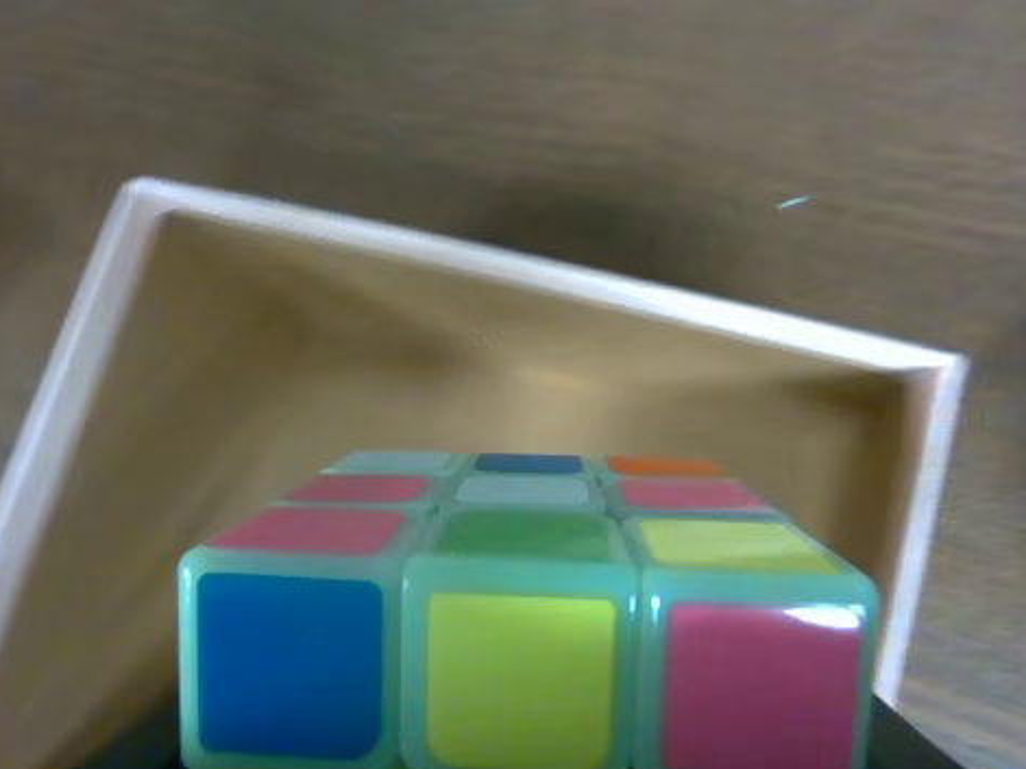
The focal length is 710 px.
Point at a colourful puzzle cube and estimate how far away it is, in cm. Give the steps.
Location: (292, 580)
Opposite edges: (181, 635), (397, 643)
Apparent size = sqrt((397 - 181)^2 + (643 - 635)^2) = 216 px
Physical size ≈ 1.8 cm
Depth = focal length * physical size / apparent size = 710 * 1.8 / 216 = 5.9 cm
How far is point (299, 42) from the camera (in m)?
0.304
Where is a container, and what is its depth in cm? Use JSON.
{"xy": [292, 336], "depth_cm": 25.7}
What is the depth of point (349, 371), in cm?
26.4
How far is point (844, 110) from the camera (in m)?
0.250
